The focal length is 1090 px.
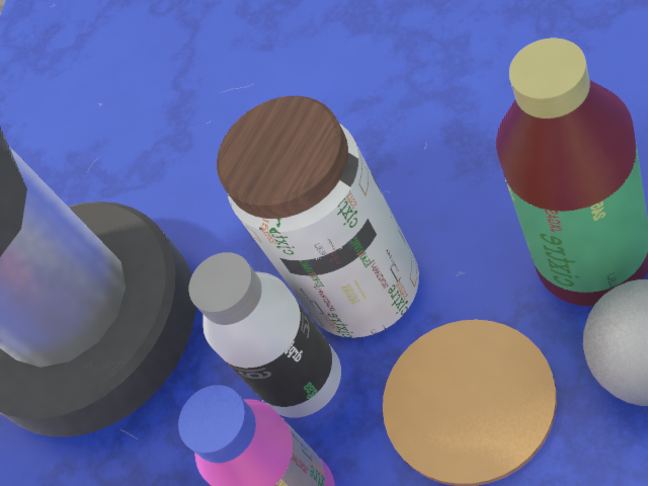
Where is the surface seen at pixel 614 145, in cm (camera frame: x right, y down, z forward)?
(11.9, -4.0, 44.5)

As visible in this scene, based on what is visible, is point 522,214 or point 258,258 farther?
point 258,258

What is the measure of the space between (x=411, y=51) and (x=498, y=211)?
132 millimetres

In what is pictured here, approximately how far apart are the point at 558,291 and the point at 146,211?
260 millimetres

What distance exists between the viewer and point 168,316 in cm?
57.6

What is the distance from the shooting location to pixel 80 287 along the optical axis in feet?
1.809

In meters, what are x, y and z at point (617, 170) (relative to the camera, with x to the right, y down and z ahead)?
(0.121, -0.030, 0.449)

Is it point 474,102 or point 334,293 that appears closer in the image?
point 334,293

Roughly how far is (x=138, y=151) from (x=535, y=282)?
0.275 meters

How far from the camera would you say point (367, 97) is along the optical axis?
649 millimetres

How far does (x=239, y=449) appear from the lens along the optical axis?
452mm

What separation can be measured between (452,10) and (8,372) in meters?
0.335

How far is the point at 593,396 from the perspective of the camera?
1.677 ft

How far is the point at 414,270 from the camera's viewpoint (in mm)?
560

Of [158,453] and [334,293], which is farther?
[158,453]

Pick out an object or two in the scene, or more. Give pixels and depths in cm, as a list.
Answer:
- jar (318, 215): 47.1 cm
- bottle (246, 442): 45.4 cm
- coaster (470, 403): 52.5 cm

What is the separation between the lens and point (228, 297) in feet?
1.561

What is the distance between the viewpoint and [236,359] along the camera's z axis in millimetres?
499
